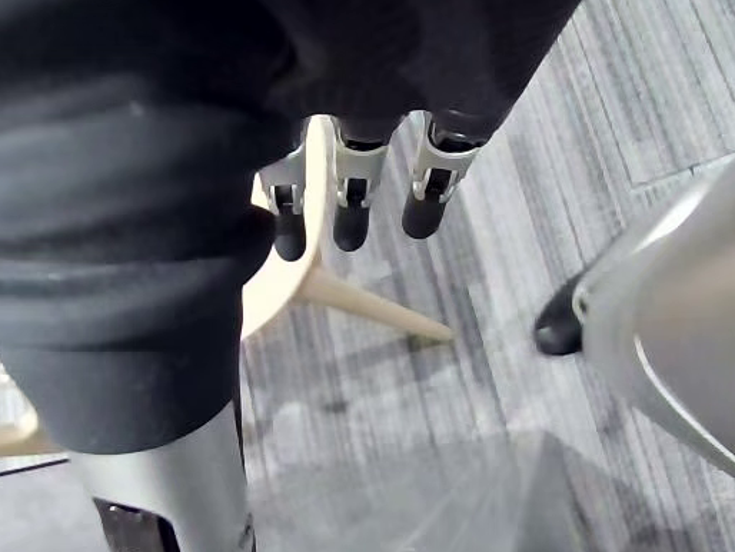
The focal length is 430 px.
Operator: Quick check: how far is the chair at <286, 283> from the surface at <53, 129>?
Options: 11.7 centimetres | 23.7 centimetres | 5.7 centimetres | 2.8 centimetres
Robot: 23.7 centimetres
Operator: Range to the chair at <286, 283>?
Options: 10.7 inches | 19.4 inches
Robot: 10.7 inches
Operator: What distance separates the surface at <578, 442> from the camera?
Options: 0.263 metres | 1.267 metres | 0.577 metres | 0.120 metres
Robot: 0.577 metres
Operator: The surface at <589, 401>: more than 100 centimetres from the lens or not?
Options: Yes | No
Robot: No
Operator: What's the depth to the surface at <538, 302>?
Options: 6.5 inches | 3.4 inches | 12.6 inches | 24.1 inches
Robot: 24.1 inches
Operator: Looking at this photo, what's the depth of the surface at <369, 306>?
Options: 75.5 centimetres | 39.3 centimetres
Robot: 39.3 centimetres
